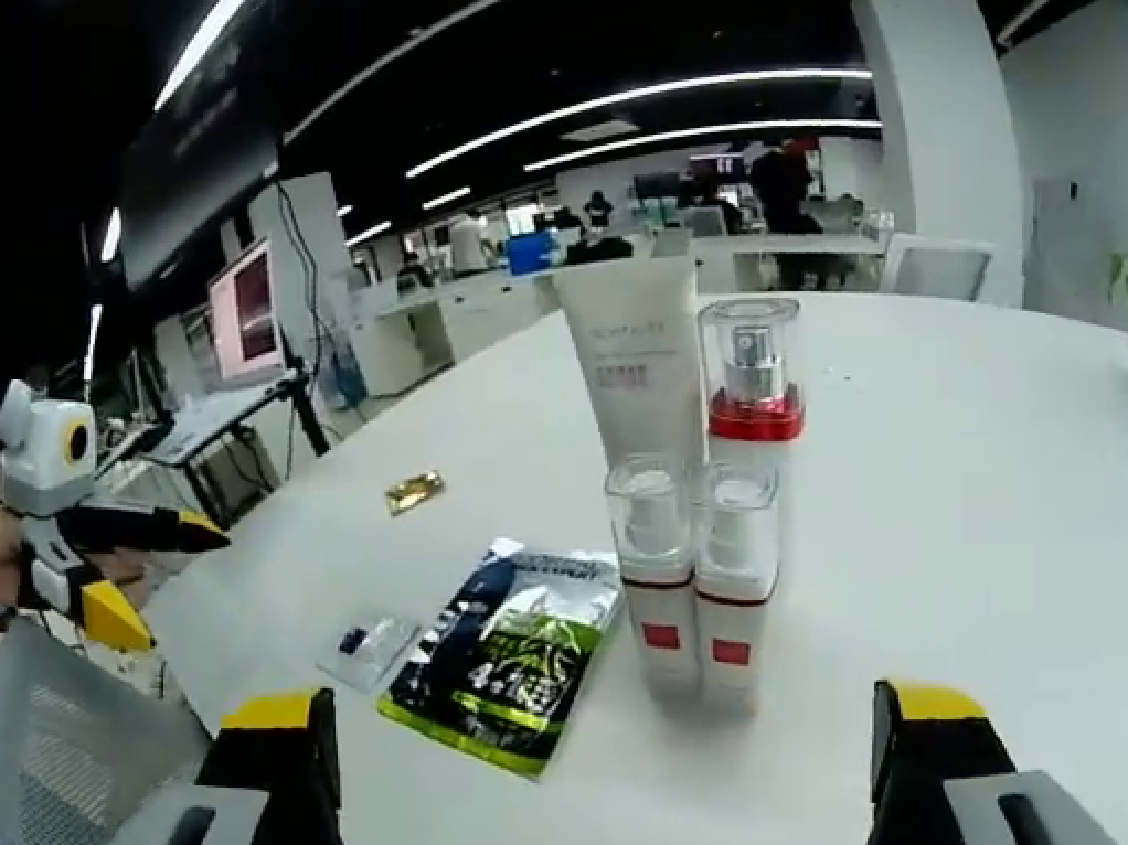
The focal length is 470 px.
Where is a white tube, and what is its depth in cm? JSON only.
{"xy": [632, 309], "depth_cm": 18.1}
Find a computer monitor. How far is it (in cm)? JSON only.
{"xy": [243, 307], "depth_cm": 61.0}
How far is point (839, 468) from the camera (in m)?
0.346
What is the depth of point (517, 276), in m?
2.634
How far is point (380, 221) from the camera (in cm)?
465.2
